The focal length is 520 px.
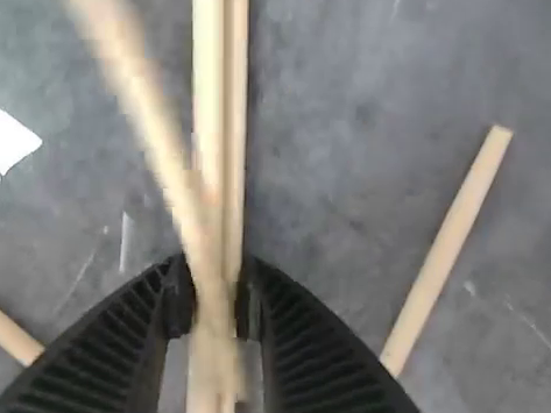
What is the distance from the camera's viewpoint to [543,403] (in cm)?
14.2

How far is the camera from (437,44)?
0.377ft

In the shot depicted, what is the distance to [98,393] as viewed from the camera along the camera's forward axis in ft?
0.283

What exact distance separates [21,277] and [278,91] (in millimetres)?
73

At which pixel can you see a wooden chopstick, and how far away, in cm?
(128, 107), 11.2 cm

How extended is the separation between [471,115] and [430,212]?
0.077 ft

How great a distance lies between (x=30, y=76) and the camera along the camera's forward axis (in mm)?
109

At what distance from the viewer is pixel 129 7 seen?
0.352 ft

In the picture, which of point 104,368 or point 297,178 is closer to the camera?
point 104,368

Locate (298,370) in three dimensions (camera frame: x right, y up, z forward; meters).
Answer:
(0.004, -0.029, 0.094)

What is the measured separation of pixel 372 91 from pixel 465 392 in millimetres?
81

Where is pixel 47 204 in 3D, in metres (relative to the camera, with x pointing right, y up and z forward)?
(-0.051, 0.001, 0.116)

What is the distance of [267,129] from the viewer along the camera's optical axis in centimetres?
11.6

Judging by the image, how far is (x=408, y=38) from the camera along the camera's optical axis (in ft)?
0.374

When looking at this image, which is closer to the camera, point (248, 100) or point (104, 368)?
point (104, 368)

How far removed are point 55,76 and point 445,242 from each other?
0.313ft

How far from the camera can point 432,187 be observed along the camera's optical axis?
0.124 meters
